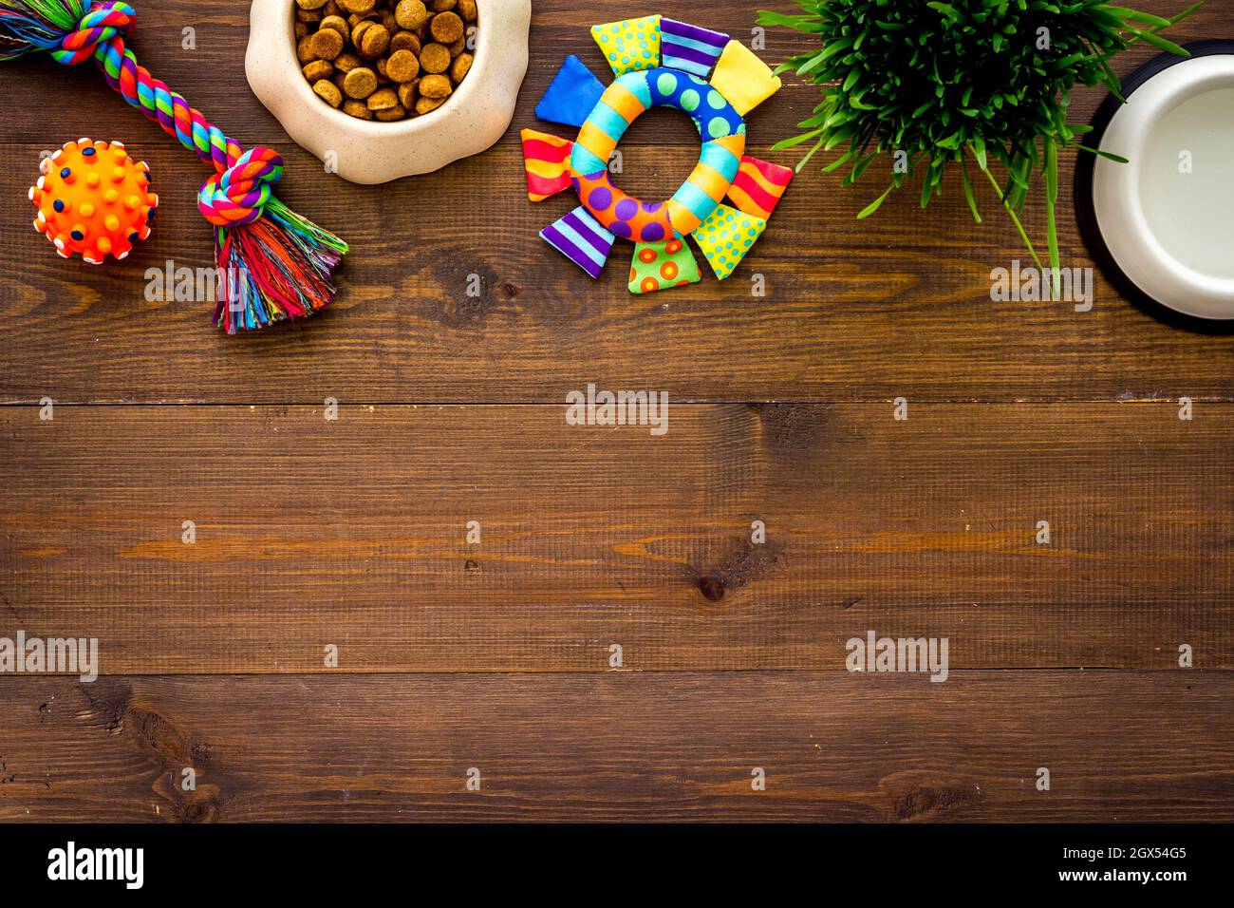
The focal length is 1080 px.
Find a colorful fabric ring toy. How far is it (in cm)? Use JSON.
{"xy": [604, 125], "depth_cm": 54.1}
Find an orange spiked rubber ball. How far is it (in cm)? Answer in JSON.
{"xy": [94, 200], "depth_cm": 51.7}
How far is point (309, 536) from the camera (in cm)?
56.0
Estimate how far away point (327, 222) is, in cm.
55.3
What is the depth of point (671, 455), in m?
0.56
